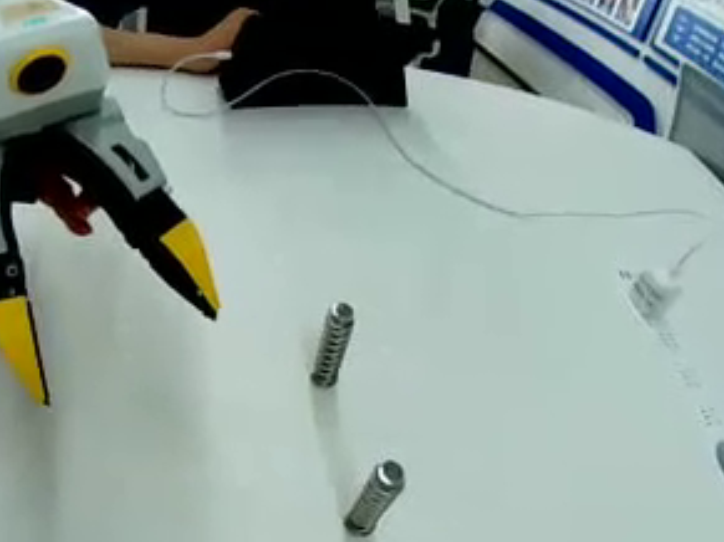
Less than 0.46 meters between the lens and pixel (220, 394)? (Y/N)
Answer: Y
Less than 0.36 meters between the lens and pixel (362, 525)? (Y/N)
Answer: Y
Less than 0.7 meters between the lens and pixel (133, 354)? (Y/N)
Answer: Y
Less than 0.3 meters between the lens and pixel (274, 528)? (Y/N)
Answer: Y
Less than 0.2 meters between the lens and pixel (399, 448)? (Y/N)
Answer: N
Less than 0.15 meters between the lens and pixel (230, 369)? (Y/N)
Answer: N
